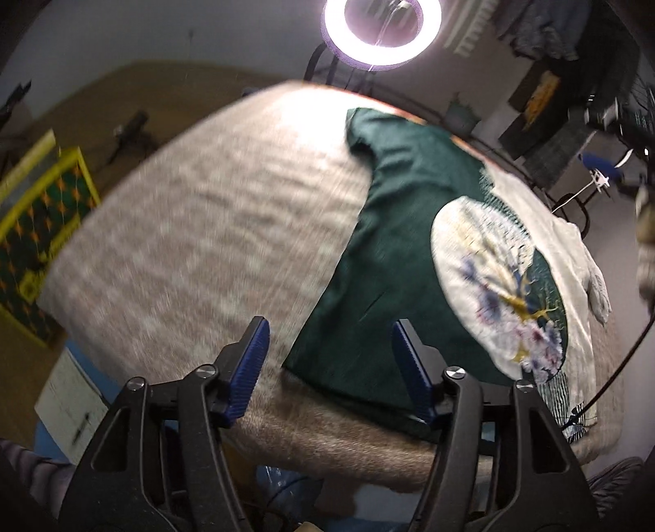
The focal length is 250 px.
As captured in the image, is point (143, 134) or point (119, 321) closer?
point (119, 321)

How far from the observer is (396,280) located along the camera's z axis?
20.8 cm

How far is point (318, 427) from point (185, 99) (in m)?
1.258

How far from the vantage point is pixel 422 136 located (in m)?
0.411

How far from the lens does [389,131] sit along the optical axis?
1.244 feet

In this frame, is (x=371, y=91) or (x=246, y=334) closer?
(x=246, y=334)

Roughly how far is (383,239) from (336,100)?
370 millimetres

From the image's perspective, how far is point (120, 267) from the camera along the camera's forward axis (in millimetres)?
157

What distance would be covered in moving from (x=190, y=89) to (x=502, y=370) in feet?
4.816

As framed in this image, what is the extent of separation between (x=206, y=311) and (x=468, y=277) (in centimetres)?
23.9

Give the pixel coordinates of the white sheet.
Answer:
(72,403)

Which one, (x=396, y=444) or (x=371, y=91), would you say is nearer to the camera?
(x=396, y=444)

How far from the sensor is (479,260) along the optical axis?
25.2 centimetres

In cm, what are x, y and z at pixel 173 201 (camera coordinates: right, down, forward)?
(-15.0, -5.7, 20.8)

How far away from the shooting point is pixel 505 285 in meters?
0.241

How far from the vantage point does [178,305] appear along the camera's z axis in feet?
0.510

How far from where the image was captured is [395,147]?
34.4 centimetres

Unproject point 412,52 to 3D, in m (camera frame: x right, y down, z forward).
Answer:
(0.186, -0.461, 0.397)
